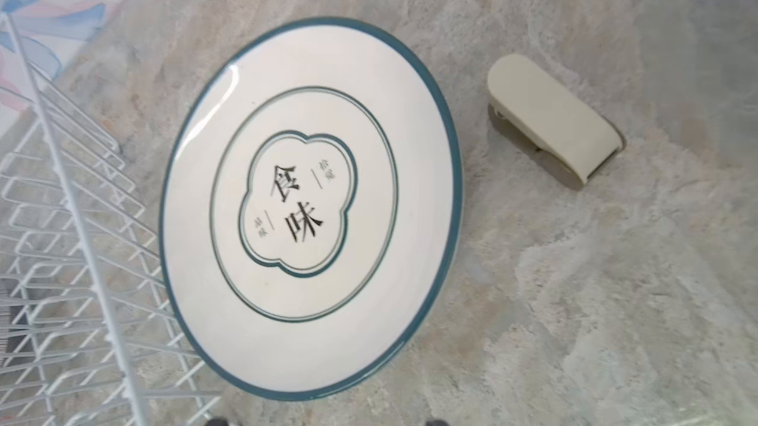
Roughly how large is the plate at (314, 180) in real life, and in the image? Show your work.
Actual span ≈ 20.0 cm
Edges: (285, 399), (336, 18)
Span in pixels = √((336 - 285)² + (399 - 18)²) = 384 px
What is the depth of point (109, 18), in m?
0.45
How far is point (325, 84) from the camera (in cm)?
25.0
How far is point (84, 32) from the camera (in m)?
0.47
